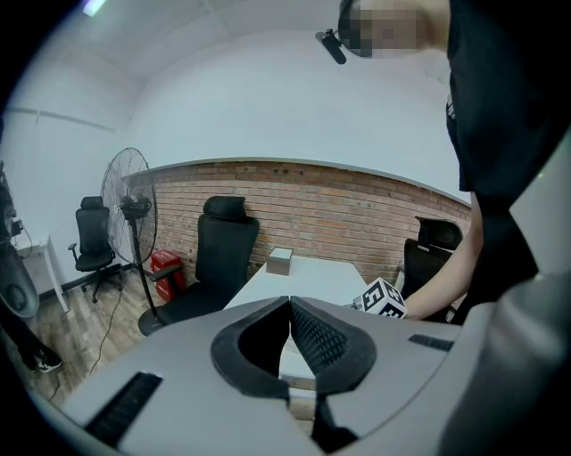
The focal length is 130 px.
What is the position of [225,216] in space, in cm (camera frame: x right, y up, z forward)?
(-46.2, 9.2, 93.5)

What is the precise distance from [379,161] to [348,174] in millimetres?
237

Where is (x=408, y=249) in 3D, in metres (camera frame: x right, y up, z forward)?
(0.851, -0.146, 0.765)

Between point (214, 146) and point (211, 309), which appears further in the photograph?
point (214, 146)

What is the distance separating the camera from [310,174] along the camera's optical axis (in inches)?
37.18

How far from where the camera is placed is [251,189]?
39.97 inches

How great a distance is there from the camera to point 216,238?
0.950m

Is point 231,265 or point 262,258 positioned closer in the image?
point 231,265

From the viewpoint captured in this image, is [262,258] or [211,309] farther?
[262,258]

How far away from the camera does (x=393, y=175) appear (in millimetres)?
756

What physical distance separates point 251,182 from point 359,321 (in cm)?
108.6

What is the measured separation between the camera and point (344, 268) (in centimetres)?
86.6

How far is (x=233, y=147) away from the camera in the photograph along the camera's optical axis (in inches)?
33.53

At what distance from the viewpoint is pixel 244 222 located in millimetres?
954

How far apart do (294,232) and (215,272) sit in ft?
2.252

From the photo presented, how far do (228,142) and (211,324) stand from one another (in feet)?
3.688

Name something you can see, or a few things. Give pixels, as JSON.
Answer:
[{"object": "standing fan", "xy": [125, 201]}]

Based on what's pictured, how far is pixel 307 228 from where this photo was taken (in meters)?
1.006
